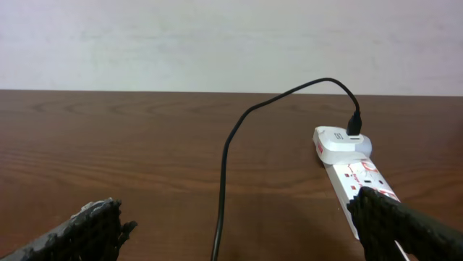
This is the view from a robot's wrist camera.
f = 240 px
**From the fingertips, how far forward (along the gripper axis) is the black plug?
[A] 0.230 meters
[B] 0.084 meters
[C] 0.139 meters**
A

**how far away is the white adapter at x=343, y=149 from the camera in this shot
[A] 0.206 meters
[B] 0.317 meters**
B

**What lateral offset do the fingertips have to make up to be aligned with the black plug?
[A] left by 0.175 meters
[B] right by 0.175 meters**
B

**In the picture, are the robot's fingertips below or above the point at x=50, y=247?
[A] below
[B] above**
B

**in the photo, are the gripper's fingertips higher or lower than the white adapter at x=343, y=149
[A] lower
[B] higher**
A

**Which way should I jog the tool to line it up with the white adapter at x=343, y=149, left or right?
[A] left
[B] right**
B

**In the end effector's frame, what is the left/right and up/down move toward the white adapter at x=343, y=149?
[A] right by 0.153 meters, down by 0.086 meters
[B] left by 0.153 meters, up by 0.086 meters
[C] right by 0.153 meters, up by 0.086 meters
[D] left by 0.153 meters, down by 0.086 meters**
A

